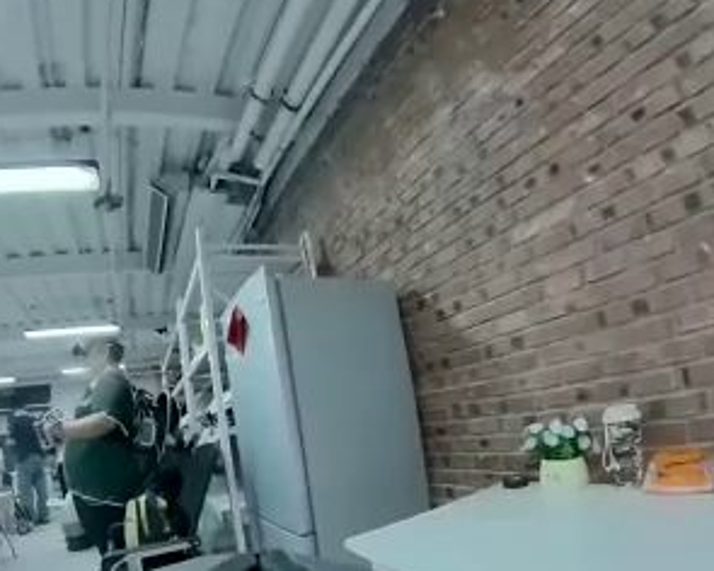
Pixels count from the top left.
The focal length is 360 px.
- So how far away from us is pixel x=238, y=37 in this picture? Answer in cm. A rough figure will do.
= 172
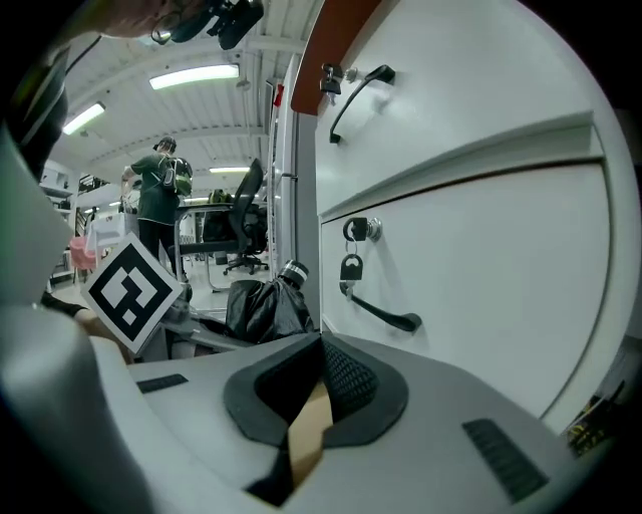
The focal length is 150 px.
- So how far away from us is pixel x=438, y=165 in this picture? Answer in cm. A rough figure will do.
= 7
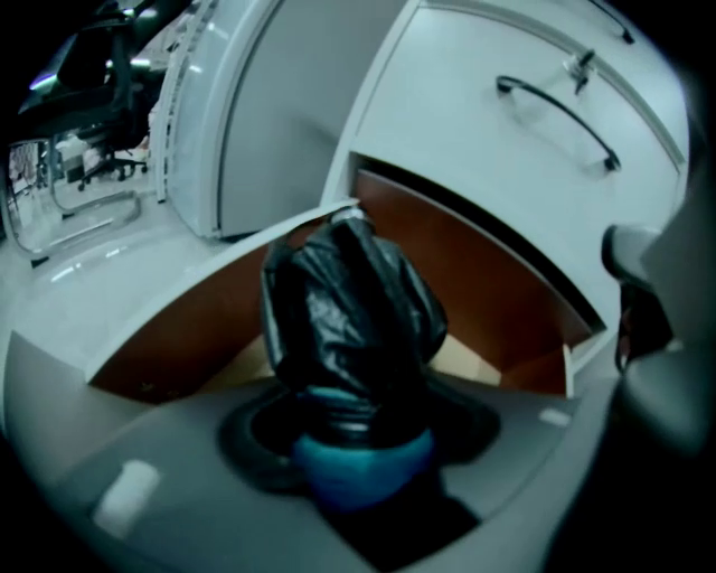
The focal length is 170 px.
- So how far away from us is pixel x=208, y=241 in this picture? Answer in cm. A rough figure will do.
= 35
